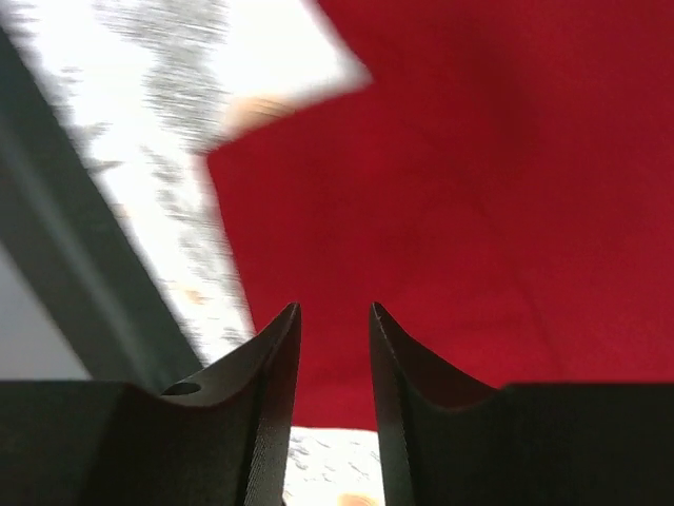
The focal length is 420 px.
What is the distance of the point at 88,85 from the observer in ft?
0.685

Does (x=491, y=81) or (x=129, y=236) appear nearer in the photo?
(x=491, y=81)

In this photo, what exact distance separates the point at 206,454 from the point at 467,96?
15.2cm

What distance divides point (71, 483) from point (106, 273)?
0.887 ft

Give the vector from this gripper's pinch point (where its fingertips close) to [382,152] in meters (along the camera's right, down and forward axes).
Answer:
(0.021, -0.064, 0.027)

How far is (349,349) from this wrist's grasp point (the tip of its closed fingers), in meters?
0.089

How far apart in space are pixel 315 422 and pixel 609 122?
22.4 cm

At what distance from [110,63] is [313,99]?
0.350 feet

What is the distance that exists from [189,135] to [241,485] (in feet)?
0.583

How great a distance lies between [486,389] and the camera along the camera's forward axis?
7.6 centimetres

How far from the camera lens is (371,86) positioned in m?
0.167

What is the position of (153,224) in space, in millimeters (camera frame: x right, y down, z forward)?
(-105, -19, 236)

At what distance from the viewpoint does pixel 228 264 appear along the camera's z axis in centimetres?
23.1

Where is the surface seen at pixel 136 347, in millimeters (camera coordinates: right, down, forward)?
(-142, 63, 291)

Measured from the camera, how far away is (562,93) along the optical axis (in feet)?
0.484

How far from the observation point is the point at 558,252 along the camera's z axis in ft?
0.567

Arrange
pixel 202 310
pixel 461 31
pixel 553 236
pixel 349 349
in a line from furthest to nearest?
pixel 202 310
pixel 349 349
pixel 553 236
pixel 461 31

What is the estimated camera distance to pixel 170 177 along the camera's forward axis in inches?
8.58

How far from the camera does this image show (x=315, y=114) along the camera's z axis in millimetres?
179

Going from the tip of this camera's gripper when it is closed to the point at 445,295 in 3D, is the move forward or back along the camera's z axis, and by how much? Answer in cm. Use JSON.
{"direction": "forward", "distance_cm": 4.9}

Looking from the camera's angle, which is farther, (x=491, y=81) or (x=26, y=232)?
(x=26, y=232)

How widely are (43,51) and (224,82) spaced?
10.4 cm

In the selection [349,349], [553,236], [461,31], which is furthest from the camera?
[349,349]

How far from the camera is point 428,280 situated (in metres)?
0.197

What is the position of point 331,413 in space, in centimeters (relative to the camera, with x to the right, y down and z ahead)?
(-0.4, 9.8, 25.8)

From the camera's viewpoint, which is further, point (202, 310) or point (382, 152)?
point (202, 310)

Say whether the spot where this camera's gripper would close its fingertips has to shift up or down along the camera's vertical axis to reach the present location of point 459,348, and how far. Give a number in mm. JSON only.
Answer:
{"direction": "down", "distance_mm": 27}
